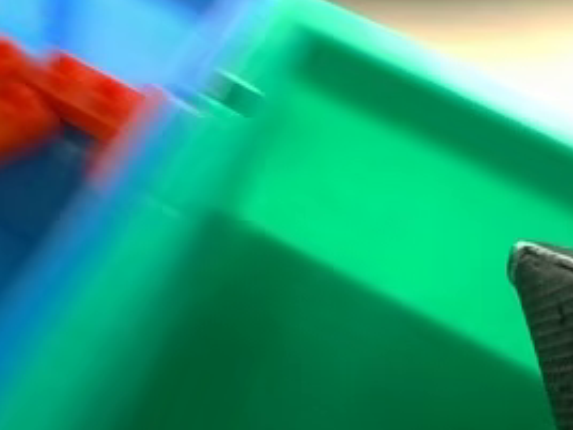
pixel (315, 296) behind pixel (541, 157) (depth) (cm):
4.3
depth reading for pixel (172, 259) (cm):
14.7
further back: pixel (281, 78) or pixel (140, 270):
pixel (281, 78)
pixel (554, 221) observed depth (cm):
17.8
distance from camera to pixel (26, 63) (cm):
22.3
Euclidean distance pixel (140, 270) to pixel (26, 63) (cm):
10.7
